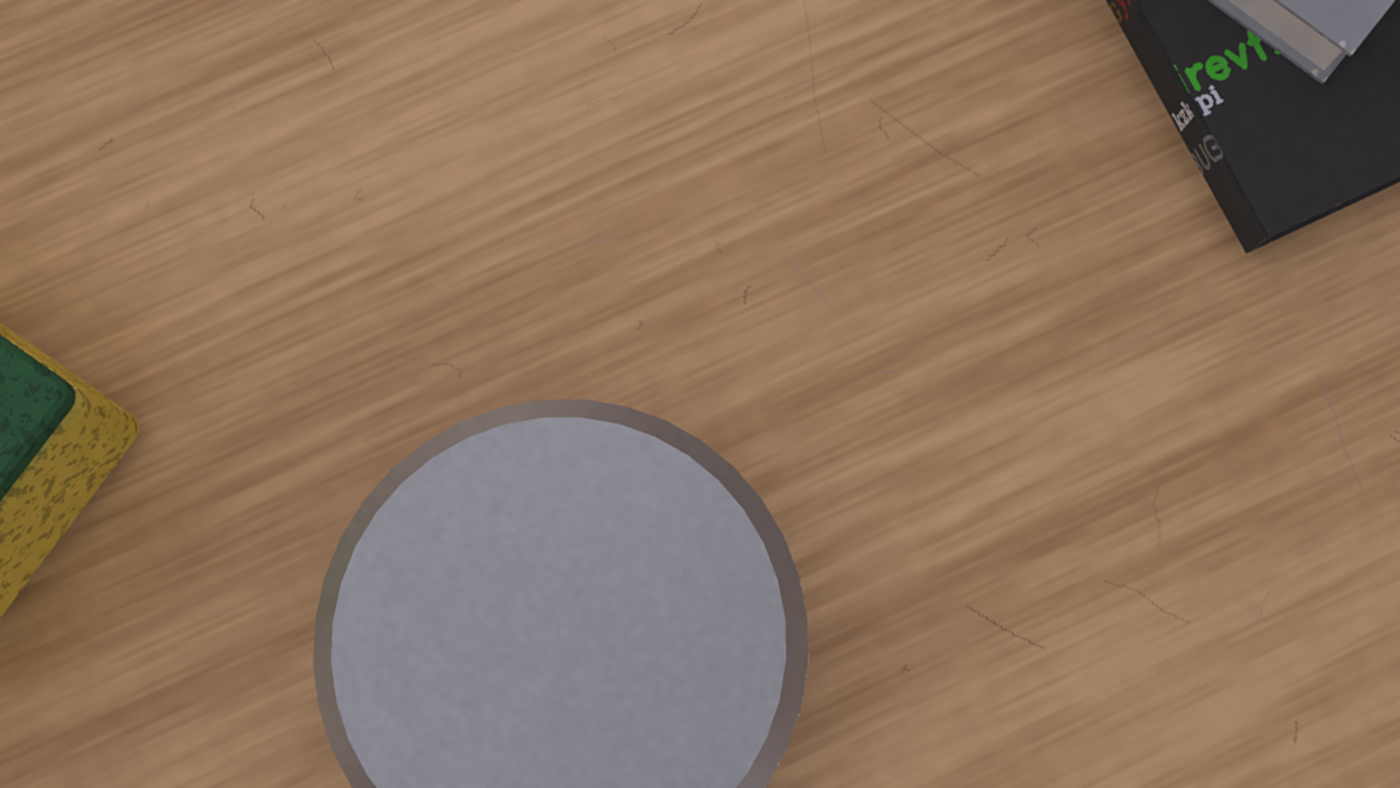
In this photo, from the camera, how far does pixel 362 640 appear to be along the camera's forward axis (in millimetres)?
268

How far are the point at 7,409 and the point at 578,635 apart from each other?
4.14 inches

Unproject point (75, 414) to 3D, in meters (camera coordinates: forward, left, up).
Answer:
(0.280, 0.110, -0.004)

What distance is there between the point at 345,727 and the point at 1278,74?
0.216 m

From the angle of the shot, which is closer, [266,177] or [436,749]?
[436,749]

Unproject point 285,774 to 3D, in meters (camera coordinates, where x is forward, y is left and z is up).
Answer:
(0.298, 0.078, -0.071)

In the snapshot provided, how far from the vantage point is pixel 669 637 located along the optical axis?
268 millimetres

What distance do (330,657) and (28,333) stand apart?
0.102m

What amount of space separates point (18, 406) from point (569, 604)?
10.0 cm

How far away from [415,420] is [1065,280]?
13.2 cm

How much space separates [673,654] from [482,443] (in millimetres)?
49

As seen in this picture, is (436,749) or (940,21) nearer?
(436,749)

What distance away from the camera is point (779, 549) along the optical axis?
27.4 cm

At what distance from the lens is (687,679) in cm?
26.7

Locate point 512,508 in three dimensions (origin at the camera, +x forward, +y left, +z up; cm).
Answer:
(27.3, 3.2, -2.0)

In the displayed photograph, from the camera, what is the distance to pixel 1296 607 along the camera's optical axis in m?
0.304

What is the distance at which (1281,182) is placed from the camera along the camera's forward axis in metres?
0.309

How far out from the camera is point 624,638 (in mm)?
268

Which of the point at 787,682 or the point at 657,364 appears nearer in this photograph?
the point at 787,682

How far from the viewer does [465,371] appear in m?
0.313

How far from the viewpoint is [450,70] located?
0.325 meters
